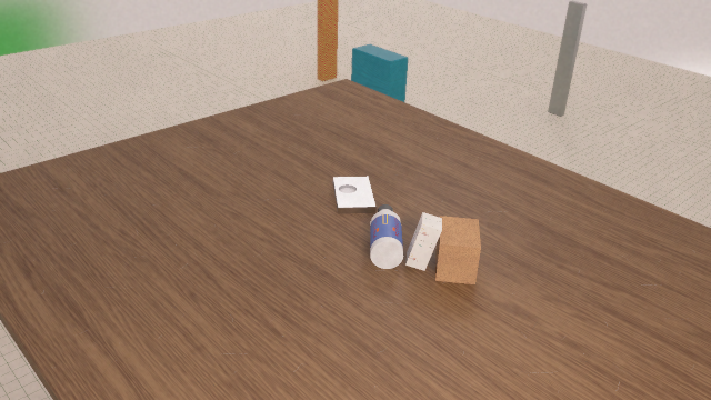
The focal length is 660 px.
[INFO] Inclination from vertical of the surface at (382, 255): 0°
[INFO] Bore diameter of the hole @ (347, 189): 3.8 cm
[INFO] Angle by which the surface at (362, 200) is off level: 0°
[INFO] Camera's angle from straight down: 60°
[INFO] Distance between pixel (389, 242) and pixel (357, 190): 25.8 cm
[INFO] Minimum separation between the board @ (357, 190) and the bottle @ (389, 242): 4.0 cm
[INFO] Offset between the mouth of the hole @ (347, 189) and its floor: 0.8 cm
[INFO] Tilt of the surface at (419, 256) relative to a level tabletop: 90°
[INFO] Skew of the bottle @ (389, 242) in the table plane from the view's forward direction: 0°
